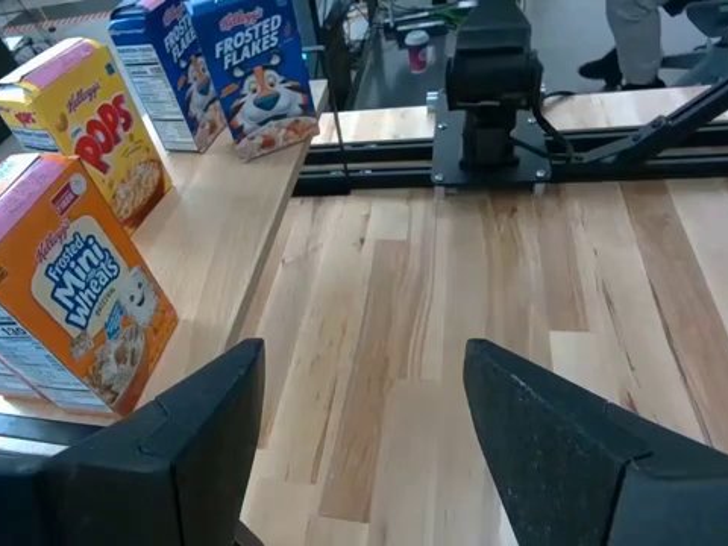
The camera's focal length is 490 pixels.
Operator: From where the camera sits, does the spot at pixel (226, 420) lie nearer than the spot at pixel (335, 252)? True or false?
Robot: true
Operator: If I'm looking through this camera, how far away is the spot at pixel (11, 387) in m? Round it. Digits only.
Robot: 0.26
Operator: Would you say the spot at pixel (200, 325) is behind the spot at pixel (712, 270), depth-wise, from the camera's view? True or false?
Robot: false
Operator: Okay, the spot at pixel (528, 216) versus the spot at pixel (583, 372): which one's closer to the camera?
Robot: spot at pixel (583, 372)
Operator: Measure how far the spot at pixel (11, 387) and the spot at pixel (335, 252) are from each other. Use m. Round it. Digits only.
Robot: 0.34
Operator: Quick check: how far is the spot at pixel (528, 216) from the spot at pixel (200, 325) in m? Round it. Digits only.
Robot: 0.38
